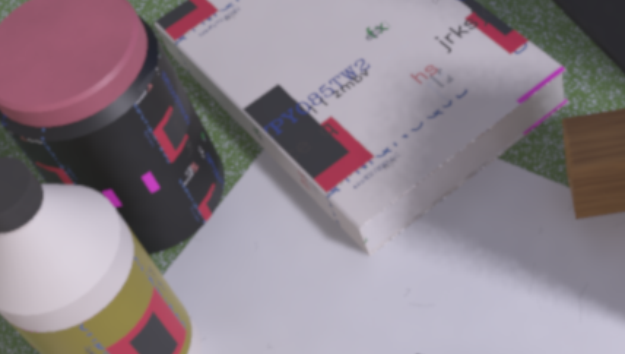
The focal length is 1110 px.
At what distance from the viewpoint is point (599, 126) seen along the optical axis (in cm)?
55.1

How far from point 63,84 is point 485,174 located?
0.23m

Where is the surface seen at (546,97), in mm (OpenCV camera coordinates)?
(130, -45, 612)

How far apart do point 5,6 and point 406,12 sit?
29.7cm

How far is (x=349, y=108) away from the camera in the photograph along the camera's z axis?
24.56 inches

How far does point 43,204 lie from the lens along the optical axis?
0.48 meters

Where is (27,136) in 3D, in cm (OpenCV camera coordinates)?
(-13.7, -1.9, 55.1)

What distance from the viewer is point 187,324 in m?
0.57

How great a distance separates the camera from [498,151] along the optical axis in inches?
24.24

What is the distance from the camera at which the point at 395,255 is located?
59.4 centimetres

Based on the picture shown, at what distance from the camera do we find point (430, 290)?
1.890 feet

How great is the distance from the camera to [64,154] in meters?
0.55

